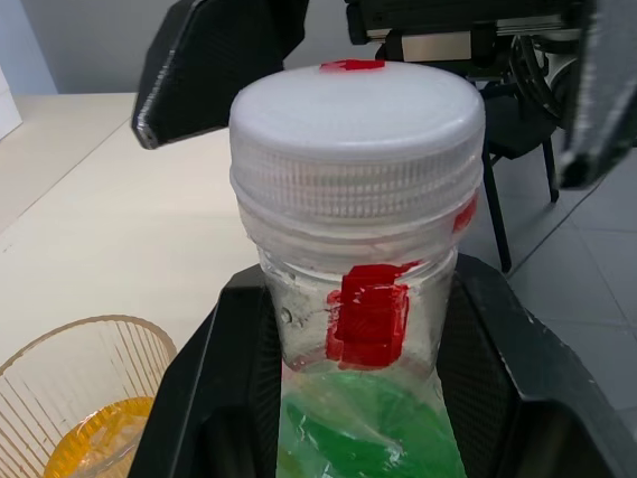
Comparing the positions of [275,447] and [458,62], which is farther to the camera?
[458,62]

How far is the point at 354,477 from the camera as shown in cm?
10.5

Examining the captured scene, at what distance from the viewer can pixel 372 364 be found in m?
0.071

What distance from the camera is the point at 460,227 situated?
63mm

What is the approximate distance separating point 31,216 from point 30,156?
0.491 feet

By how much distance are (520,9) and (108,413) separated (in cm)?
21.1

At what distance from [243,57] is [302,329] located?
5.8 centimetres

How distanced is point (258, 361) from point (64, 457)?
163 millimetres

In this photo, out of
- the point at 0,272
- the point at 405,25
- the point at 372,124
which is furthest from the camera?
the point at 0,272

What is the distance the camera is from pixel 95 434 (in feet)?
0.622

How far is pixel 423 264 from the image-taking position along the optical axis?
0.063m

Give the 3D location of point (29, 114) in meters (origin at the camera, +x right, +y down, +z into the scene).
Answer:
(-0.429, -0.184, 0.634)

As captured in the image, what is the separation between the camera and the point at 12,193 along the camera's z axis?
445 mm

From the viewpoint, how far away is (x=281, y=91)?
0.213ft

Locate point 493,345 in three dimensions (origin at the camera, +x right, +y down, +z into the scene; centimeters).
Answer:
(2.4, 1.5, 6.2)

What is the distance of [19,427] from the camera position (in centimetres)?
15.6

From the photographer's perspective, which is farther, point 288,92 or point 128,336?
point 128,336

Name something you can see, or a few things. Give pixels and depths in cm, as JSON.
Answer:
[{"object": "white cap", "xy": [356, 139], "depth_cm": 5.3}]
